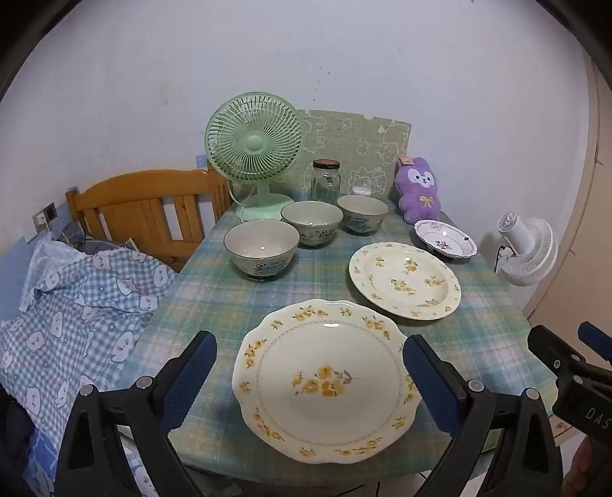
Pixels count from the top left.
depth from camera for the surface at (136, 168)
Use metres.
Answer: I'd say 0.660m.
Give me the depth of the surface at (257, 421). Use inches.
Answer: 7.4in from the camera.
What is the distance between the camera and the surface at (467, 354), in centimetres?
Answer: Maybe 27.7cm.
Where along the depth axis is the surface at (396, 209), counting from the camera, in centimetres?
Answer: Looks like 69.0cm.
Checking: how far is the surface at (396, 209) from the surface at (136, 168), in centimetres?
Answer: I get 95.2cm.
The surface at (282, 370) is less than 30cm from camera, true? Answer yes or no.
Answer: Yes
